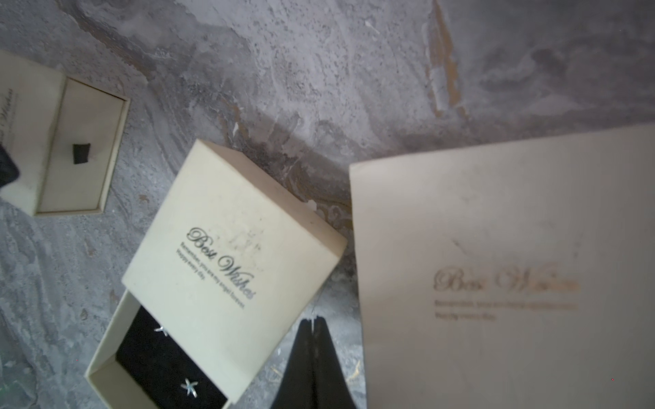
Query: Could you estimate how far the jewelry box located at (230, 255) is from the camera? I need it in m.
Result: 0.097 metres
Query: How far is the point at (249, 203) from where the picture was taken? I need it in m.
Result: 0.095 metres
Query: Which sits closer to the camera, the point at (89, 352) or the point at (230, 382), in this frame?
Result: the point at (230, 382)
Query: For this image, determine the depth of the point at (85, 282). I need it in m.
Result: 0.171 metres
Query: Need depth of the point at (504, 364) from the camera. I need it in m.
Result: 0.074 metres
